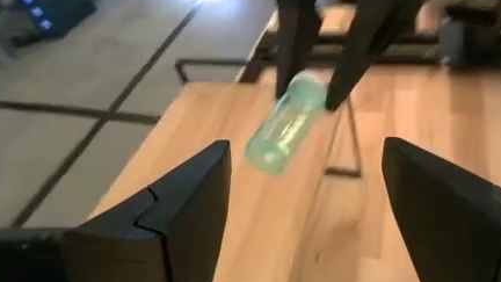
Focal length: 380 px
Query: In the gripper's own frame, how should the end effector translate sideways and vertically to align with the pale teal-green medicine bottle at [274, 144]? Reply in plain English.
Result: It's 0.9 centimetres left and 3.3 centimetres down in the gripper's frame.
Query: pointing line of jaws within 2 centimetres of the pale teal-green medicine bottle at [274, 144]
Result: No.
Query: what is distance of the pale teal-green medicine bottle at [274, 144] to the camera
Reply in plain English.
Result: Roughly 18.6 centimetres.
